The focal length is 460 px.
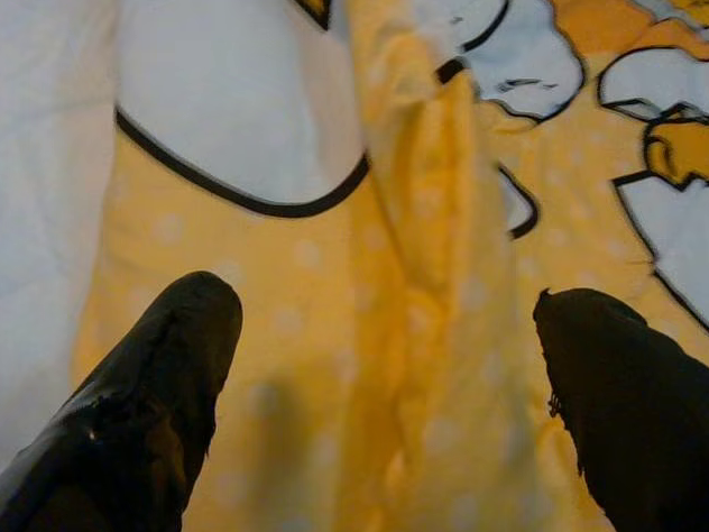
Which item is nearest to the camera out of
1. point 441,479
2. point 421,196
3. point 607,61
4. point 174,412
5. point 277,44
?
point 174,412

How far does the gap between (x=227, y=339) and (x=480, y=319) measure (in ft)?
0.296

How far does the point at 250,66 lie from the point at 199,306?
136mm

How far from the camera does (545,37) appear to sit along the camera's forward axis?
0.337 metres

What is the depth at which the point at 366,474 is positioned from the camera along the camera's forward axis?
0.505 ft

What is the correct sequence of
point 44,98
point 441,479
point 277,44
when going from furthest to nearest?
1. point 44,98
2. point 277,44
3. point 441,479

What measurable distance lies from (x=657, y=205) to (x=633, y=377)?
238 millimetres

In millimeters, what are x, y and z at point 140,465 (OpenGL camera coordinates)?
(-27, -25, -59)

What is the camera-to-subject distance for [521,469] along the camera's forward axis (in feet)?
0.539

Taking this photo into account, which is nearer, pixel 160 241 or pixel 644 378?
pixel 644 378

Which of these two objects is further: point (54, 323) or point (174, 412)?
point (54, 323)

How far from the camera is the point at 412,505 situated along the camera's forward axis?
139 millimetres

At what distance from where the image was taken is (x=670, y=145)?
293 mm

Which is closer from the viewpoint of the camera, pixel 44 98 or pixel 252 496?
pixel 252 496

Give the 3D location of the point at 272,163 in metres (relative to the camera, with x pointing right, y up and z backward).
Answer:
(-0.032, 0.040, -0.179)

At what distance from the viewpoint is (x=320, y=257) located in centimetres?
17.4

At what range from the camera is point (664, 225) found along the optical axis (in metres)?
0.257

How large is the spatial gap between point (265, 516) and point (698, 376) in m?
0.129

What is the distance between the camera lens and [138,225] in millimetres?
164

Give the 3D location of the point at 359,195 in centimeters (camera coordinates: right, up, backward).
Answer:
(0.2, 2.9, -18.7)

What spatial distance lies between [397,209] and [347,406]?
74mm

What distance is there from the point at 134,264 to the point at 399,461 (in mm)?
113

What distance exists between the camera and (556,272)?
22.6 cm
